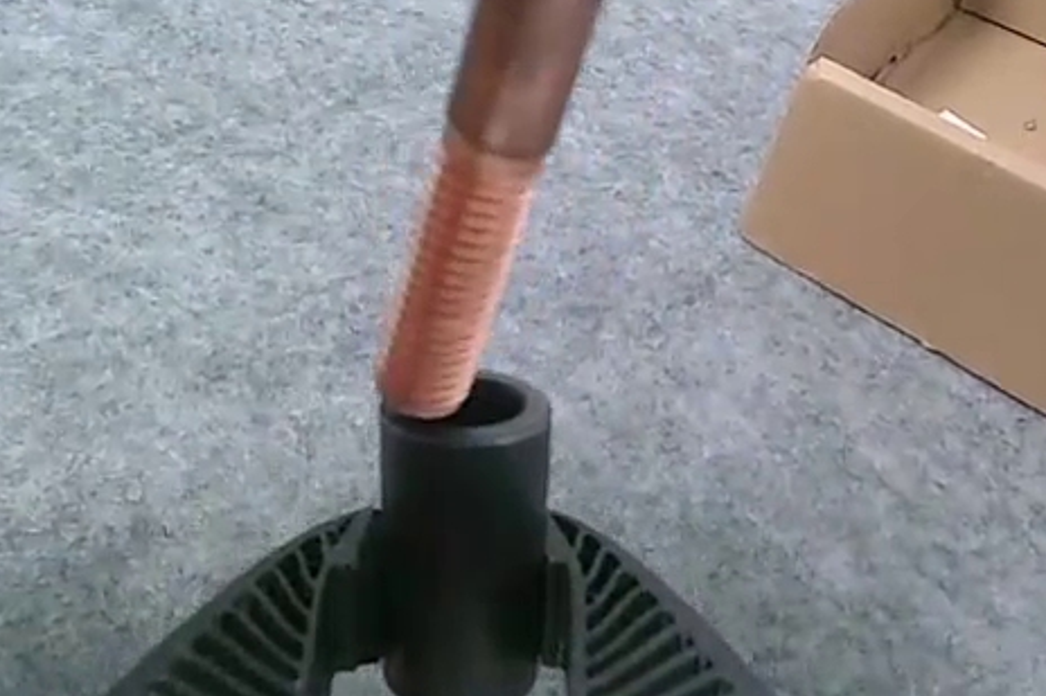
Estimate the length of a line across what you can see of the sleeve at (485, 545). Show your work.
True size: about 2.0 cm
Edge pixels: (376, 539), (547, 549)
Apparent size = sqrt((547 - 376)^2 + (549 - 539)^2) = 171 px
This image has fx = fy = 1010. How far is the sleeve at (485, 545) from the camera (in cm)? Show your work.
Depth = focal length * true size / apparent size = 1010 * 2.0 / 171 = 11.8 cm
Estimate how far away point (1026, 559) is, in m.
0.265
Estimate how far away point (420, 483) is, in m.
0.114
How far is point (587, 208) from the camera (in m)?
0.326
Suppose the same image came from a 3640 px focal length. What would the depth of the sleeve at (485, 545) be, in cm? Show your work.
Depth = focal length * true size / apparent size = 3640 * 2.0 / 171 = 42.6 cm
